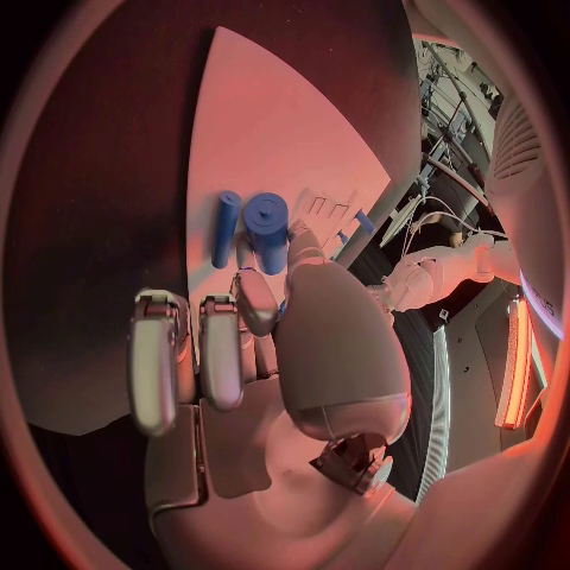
> Is the spot at pixel <168, 235> more remote from the camera than the spot at pixel <407, 293>? Return a boolean.
false
> How far is the slimmer blue peg at <226, 227> from me, looking through this camera in centimeters? Digits only.
9.6
> From where this photo was taken, how far away is the spot at pixel <235, 190> in centimeters? Digits only.
10.0
> Is the distance from the camera to the spot at pixel <229, 273> greater than the distance to the spot at pixel <158, 196>? Return a boolean.
true
> Please tell me the depth of the spot at pixel <371, 143> as seen from the camera. Report lengths in centimeters. Digits only.
15.2
> What depth would a depth sensor at the camera report for the spot at pixel <221, 178> in centimeters? Digits only.
8.7
